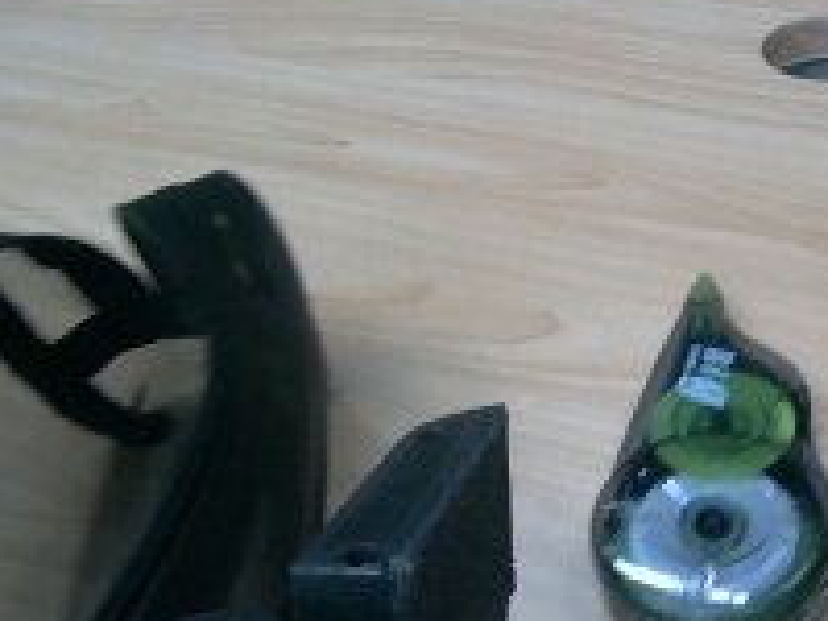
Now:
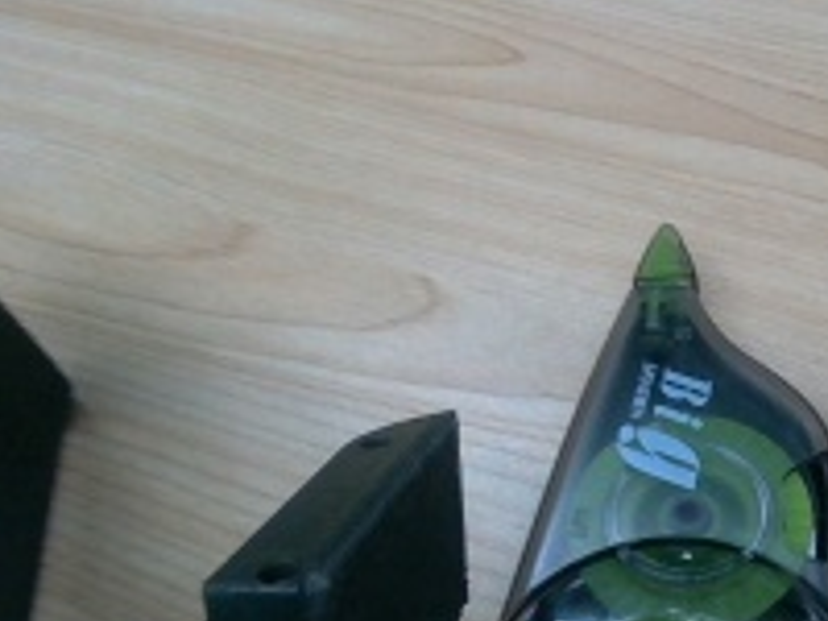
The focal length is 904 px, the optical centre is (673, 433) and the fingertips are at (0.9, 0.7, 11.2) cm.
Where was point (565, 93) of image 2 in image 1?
[633, 204]
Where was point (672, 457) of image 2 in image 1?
[710, 391]
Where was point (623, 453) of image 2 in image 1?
[680, 391]
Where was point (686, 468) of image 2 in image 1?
[719, 396]
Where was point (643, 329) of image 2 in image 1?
[691, 328]
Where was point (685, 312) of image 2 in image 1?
[717, 317]
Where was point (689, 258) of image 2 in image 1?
[719, 291]
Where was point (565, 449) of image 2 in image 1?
[642, 399]
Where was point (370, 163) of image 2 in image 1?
[507, 247]
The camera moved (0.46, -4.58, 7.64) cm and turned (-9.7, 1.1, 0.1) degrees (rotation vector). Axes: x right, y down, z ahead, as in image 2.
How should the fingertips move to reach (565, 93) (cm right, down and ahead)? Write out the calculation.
Match in image 1: (633, 204)
Lens distortion: small
Corrected for the turn = (633, 204) rotated by (9.7, -1.1, -0.1) degrees = (612, 32)
Shift in y = 32 - 93 = -61 px
Pixels from centre = 32 - 433 = -401 px
Depth = (focal length × move down - pixels from centre × move ahead) / shift = (904 × (-4.58) - (-401) × 7.64) / (-61) = (-4140.32 - (-3063.64)) / (-61) = -1076.68 / (-61) = 17.7 cm
Right of the camera = (x - centre x) × depth / focal length = (565 - 673) × 17.7 / 904 = -2.1 cm
Down from the camera = (y - centre y) × depth / focal length = (93 - 433) × 17.7 / 904 = -6.7 cm
Offset = (right, down, depth) - fingertips = (-2.1, -6.7, 17.7) - (0.9, 0.7, 11.2) = (-3.0, -7.4, 6.5) cm
Between the fingers? no
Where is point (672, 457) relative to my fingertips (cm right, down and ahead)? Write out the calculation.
Match in image 1: (710, 391)
Lens distortion: small
Corrected for the turn = (710, 391) rotated by (9.7, -1.1, -0.1) degrees = (693, 235)
Shift in y = 235 - 457 = -222 px
Pixels from centre = 235 - 433 = -198 px
Depth = (focal length × move down - pixels from centre × move ahead) / shift = (904 × (-4.58) - (-198) × 7.64) / (-222) = (-4140.32 - (-1512.72)) / (-222) = -2627.6 / (-222) = 11.8 cm
Right of the camera = (x - centre x) × depth / focal length = (672 - 673) × 11.8 / 904 = 0.0 cm
Down from the camera = (y - centre y) × depth / focal length = (457 - 433) × 11.8 / 904 = 0.3 cm
Offset = (right, down, depth) - fingertips = (0.0, 0.3, 11.8) - (0.9, 0.7, 11.2) = (-0.9, -0.4, 0.6) cm
Between the fingers? maybe
